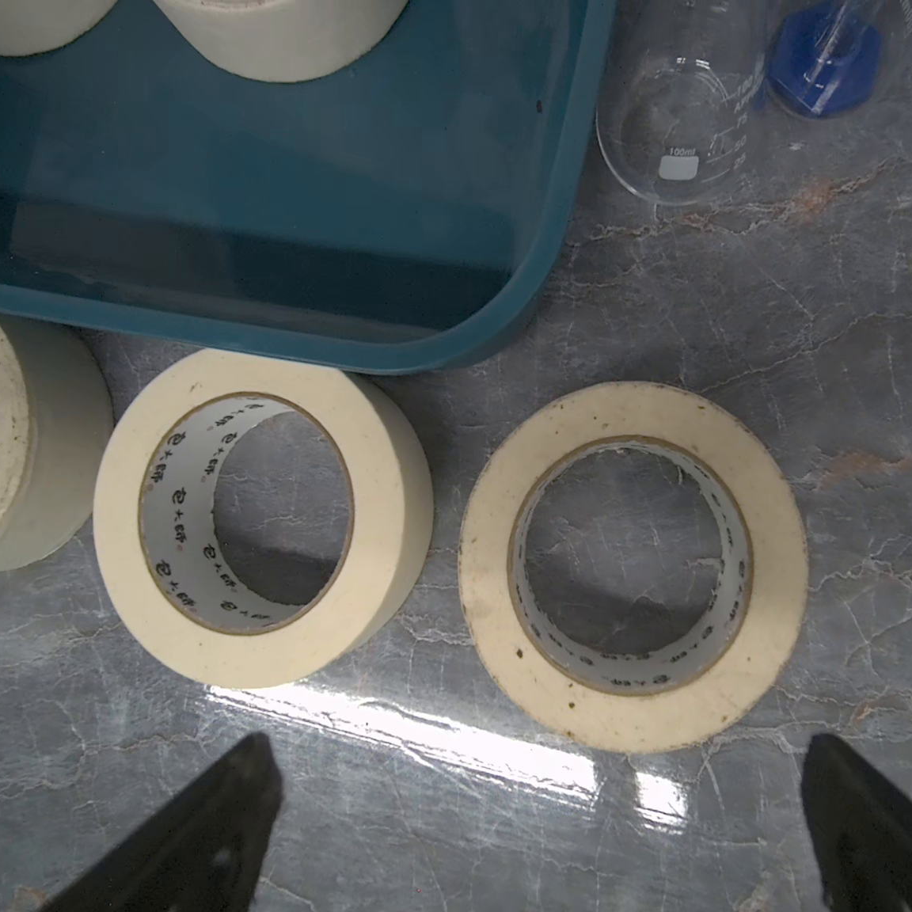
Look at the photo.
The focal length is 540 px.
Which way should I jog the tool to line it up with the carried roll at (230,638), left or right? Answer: I'm going with left.
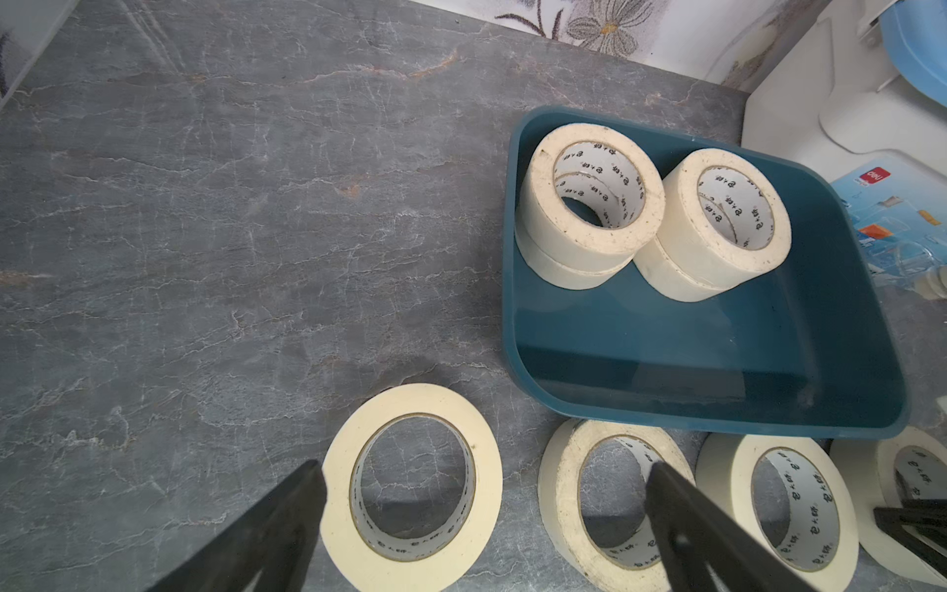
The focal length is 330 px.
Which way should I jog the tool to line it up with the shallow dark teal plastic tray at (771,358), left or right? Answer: I'm going with right.
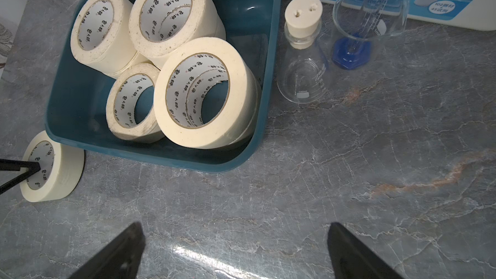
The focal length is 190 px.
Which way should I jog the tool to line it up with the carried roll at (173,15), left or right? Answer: I'm going with left.
